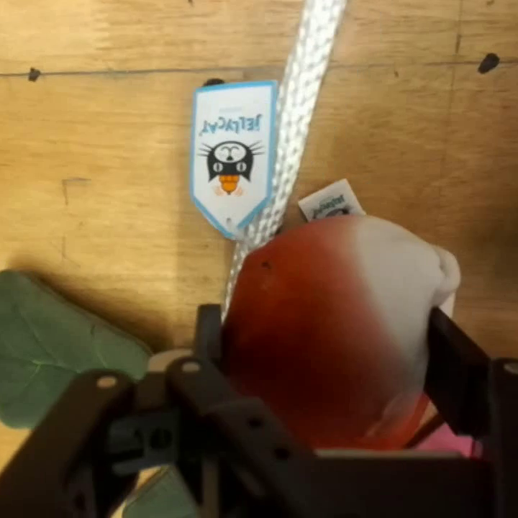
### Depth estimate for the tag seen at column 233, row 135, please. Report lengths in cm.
approx. 17.8 cm

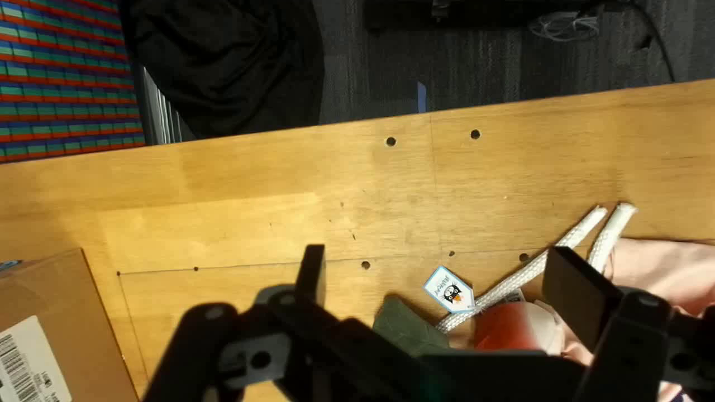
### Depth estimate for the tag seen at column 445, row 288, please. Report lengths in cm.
approx. 42.1 cm

